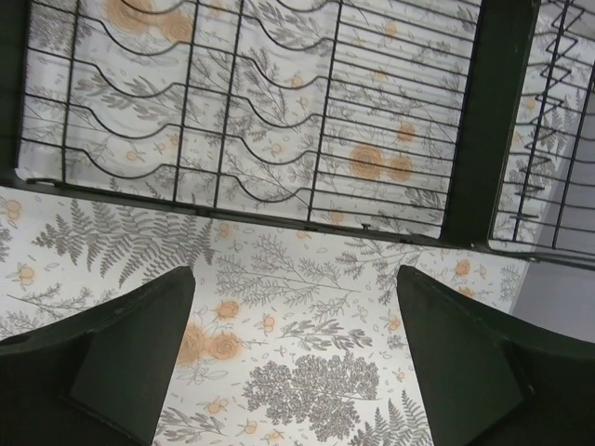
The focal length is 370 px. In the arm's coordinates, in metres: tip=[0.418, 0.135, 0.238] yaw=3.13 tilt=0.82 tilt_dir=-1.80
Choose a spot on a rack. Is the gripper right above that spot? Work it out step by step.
Rack: pixel (333, 116)
Spot straight below the gripper: (246, 230)
Gap right in the picture ~ 0.089 m
Gap up in the picture ~ 0.115 m
Picture right, in the arm's axes = (cos(yaw), sin(yaw)) = (cos(3.13), sin(3.13)) = (-1.000, 0.012)
Picture up, in the arm's axes = (-sin(yaw), cos(yaw)) = (-0.012, -1.000)
Move = gap right * picture right + gap up * picture up = 0.089 * (-1.000, 0.012) + 0.115 * (-0.012, -1.000) = (-0.090, -0.114) m
Target = tip + move = (0.418, 0.135) + (-0.090, -0.114) = (0.328, 0.021) m
Distance to move = sqrt((-0.090)**2 + (-0.114)**2) = 0.145 m
Lined up (within 0.02 m)? 0.145 >= 0.02, so no
